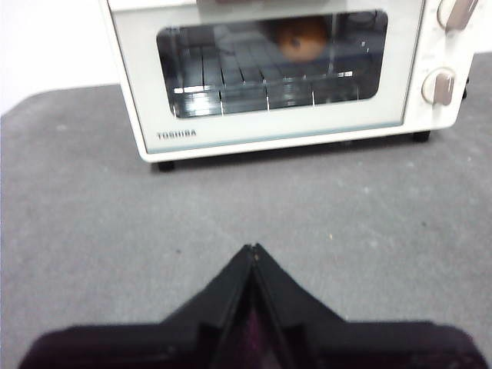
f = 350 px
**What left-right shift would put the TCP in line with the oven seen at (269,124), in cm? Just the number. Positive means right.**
1.9

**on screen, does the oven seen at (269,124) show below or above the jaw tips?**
above

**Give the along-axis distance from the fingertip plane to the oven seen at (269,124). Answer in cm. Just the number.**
28.1

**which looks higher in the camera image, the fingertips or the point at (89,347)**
the fingertips

